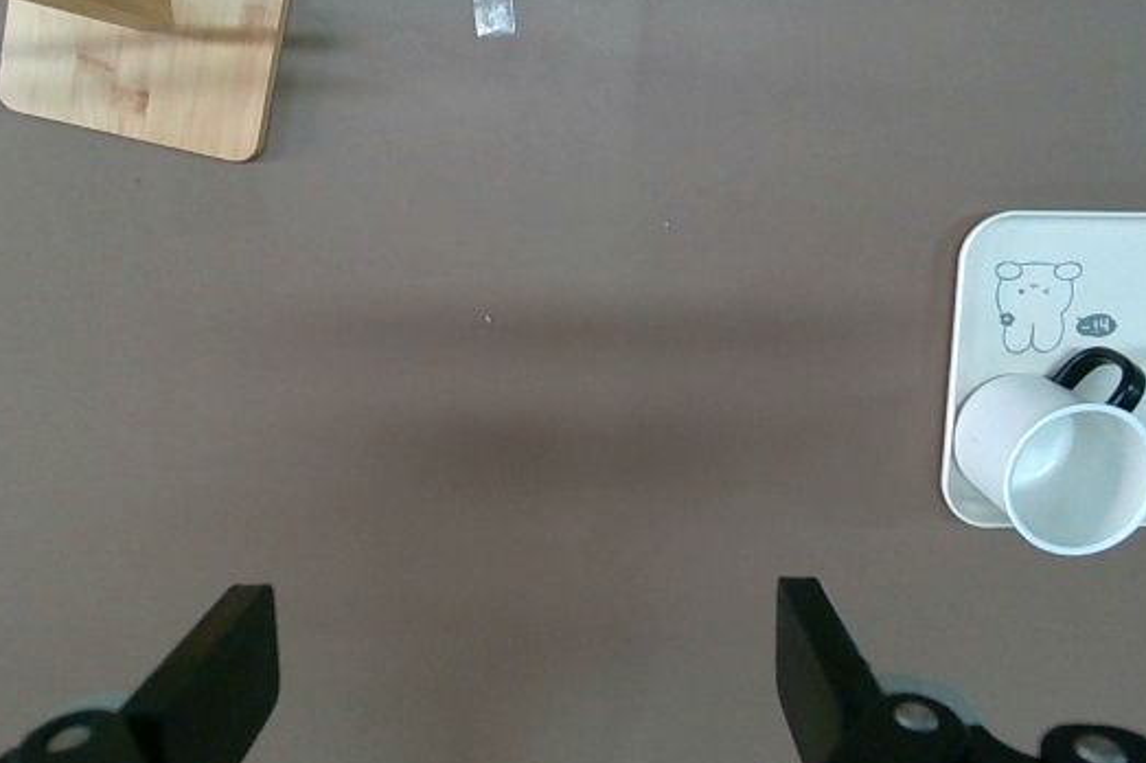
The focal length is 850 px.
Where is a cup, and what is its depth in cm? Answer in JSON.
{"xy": [1068, 461], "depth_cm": 57.1}
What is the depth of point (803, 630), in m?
0.130
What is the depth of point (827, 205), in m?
0.558
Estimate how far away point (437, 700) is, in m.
0.603
